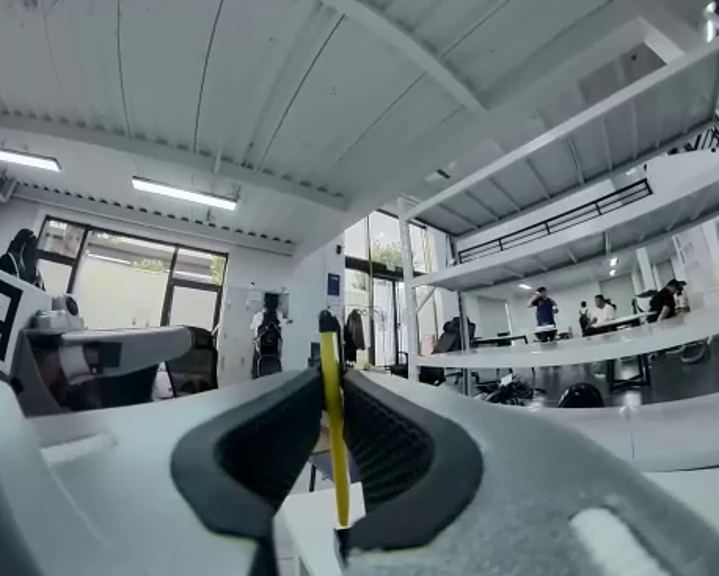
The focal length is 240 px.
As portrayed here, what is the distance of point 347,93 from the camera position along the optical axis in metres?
1.448

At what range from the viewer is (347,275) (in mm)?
5137

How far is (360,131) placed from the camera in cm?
184.0

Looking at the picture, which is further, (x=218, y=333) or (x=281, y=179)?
(x=218, y=333)

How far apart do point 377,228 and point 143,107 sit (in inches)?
212.80

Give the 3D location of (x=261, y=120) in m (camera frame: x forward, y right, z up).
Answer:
(1.608, -0.826, 1.434)

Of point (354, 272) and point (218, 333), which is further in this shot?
point (354, 272)

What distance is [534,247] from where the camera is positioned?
2.704 ft

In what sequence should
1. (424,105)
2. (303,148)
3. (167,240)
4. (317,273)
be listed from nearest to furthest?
(424,105) → (303,148) → (167,240) → (317,273)

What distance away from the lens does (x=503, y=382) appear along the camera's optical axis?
1564 millimetres

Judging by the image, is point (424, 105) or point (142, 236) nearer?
point (424, 105)

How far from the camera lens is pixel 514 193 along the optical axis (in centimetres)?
116.4

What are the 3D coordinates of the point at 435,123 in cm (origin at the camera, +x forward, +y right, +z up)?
(176.0, 71.2, 142.8)

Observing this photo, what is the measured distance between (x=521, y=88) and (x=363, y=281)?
14.833 ft

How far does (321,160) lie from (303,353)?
318.3 cm

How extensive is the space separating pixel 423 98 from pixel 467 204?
1.034 metres

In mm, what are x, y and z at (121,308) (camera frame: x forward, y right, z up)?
(2689, -3696, -460)

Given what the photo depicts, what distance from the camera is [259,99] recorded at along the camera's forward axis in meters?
1.408

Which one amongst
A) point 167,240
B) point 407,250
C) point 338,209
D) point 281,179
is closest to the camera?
point 407,250

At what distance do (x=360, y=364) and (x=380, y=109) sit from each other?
4512 mm

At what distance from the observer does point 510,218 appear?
1.434 m

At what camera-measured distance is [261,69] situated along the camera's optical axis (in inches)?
45.83

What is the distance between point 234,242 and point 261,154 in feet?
7.086
